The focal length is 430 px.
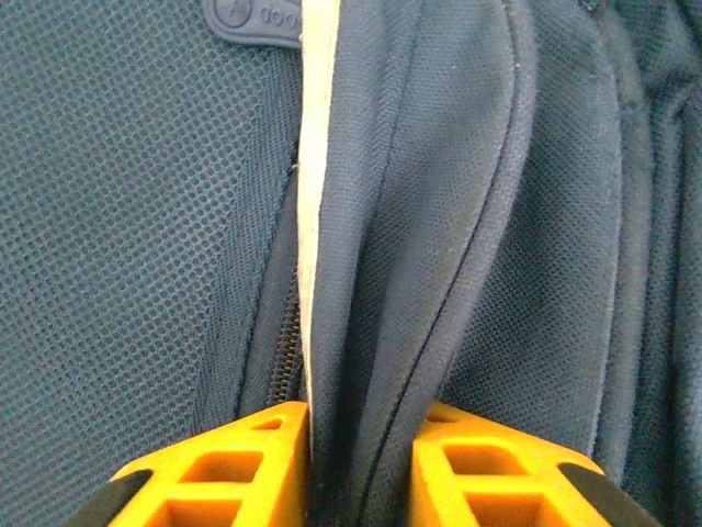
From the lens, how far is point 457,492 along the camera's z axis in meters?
0.057

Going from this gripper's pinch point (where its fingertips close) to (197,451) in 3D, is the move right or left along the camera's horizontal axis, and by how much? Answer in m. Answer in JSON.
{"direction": "left", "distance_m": 0.025}

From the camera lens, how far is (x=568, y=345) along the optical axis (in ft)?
0.297

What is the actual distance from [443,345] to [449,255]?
0.015m

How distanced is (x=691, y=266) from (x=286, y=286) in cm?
8.9

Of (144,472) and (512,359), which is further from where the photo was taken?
(512,359)

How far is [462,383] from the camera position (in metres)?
0.098

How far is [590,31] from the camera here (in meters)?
0.093

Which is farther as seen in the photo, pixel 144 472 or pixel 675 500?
pixel 675 500

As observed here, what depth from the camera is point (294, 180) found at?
96 millimetres

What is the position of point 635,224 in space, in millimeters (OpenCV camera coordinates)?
(64, -8, 94)

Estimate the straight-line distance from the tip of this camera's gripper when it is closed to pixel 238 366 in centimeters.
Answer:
2.7

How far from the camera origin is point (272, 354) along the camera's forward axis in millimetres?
94

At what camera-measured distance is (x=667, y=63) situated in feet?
0.312

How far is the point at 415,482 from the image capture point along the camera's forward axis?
0.068m

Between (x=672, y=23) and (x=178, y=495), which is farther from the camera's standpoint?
(x=672, y=23)

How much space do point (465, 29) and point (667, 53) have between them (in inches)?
1.93

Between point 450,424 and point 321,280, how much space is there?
35 mm

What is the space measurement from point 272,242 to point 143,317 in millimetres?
36

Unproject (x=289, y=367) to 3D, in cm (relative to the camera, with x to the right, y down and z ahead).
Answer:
(-1.3, 2.3, 9.4)

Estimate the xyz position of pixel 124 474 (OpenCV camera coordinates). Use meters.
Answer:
(-0.033, 0.032, 0.063)

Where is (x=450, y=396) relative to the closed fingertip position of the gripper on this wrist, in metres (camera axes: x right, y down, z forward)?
(0.023, -0.003, 0.005)

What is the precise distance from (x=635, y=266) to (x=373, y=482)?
7.2 centimetres

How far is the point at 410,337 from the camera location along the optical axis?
2.88 inches
